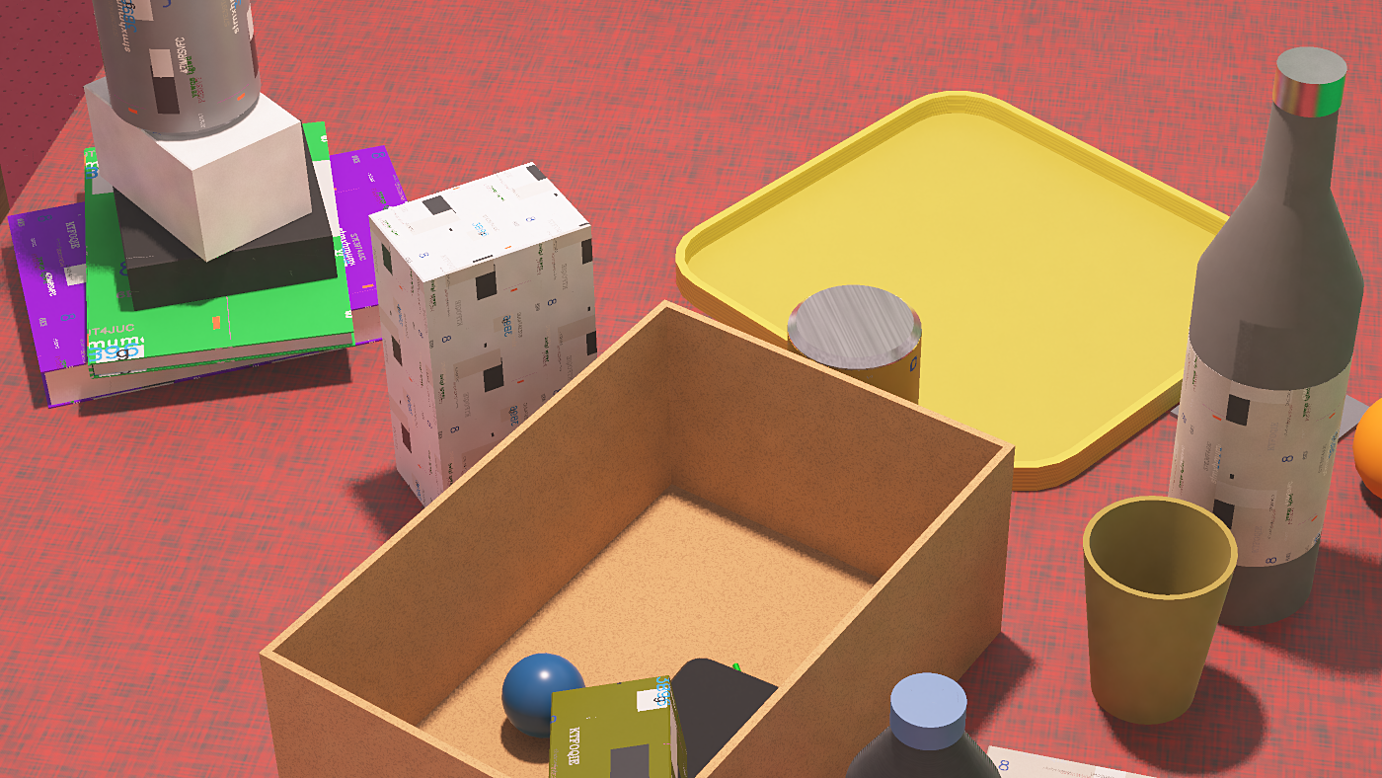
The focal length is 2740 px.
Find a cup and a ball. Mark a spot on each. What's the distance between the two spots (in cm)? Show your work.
Cup: pixel (1145, 629), depth ≈ 124.8 cm
Ball: pixel (537, 690), depth ≈ 126.8 cm
Gap in the image plane ≈ 28.0 cm
Depth gap = 126.8 - 124.8 = 2.0 cm
Straight-line distance = √(gap in the image plane² + depth gap²) = √(28.0² + 2.0²) = 28.1 cm
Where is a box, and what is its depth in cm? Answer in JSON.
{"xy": [207, 173], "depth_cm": 145.2}
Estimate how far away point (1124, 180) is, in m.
1.629
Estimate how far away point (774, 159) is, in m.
1.667
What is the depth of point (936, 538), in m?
1.231
